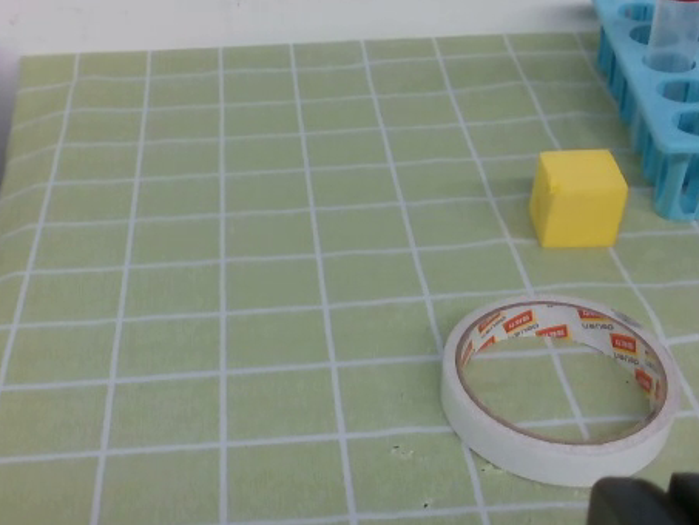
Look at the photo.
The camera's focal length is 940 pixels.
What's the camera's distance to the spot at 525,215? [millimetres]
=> about 555 millimetres
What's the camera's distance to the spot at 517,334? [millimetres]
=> about 466 millimetres
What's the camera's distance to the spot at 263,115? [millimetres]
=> about 649 millimetres
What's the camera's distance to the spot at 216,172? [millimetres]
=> about 590 millimetres
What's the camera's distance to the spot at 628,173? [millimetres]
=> about 592 millimetres
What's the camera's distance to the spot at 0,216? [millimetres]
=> about 550 millimetres
